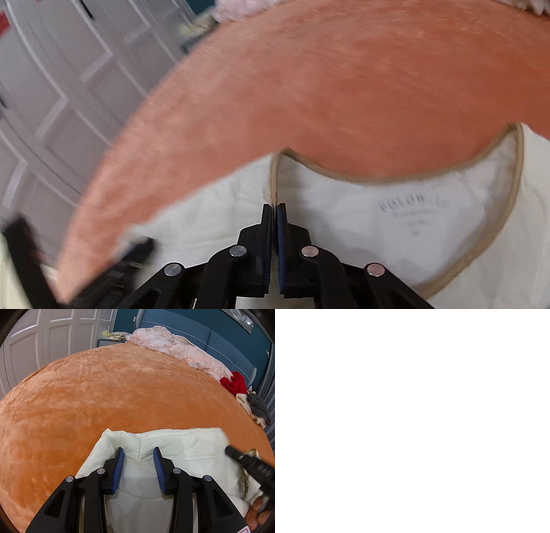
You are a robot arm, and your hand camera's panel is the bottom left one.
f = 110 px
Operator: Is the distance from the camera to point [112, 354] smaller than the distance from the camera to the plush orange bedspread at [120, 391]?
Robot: No
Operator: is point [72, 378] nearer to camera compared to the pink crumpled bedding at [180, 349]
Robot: Yes
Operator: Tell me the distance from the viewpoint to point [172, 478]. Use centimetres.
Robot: Measured from the camera, point [172, 478] is 7.1 cm away.
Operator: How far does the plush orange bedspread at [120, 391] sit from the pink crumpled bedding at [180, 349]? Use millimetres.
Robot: The 3D distance between the pink crumpled bedding at [180, 349] and the plush orange bedspread at [120, 391] comes to 894 mm.
